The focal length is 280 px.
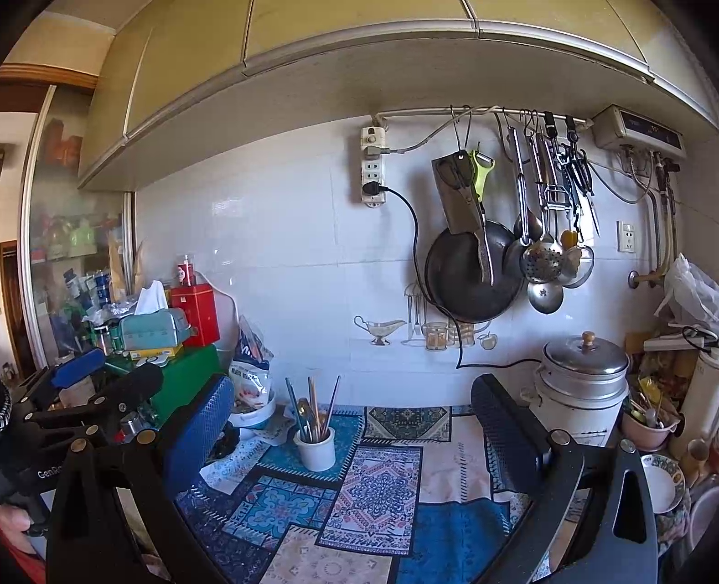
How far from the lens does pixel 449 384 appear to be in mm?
706

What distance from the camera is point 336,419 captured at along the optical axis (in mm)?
774

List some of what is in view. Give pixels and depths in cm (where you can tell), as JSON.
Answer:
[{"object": "white rice cooker", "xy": [580, 385], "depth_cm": 41.0}, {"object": "black wok", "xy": [468, 280], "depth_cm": 57.7}, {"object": "pink bowl", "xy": [646, 430]}, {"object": "rail", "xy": [487, 111], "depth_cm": 49.3}, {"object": "patterned plate", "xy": [664, 480]}]

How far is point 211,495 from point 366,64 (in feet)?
3.129

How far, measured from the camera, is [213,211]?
30.81 inches

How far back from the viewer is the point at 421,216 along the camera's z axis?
2.135 ft

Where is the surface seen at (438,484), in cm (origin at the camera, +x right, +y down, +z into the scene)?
(17.9, 42.4, 49.9)

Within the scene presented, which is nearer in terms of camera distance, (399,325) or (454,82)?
(454,82)

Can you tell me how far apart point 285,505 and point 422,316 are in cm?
55.5

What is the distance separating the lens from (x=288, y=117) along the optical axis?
0.591 meters

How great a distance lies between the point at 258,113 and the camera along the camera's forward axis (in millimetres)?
541

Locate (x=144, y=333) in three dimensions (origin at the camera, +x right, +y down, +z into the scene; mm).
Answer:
(-620, 117, 634)

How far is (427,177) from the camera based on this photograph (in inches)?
24.79

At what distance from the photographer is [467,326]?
0.672 meters

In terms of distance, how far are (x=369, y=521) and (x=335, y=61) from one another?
2.822 feet

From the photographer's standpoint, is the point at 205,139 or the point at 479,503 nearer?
the point at 479,503

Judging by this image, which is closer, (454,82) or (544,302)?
(454,82)

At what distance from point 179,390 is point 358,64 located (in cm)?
87.7
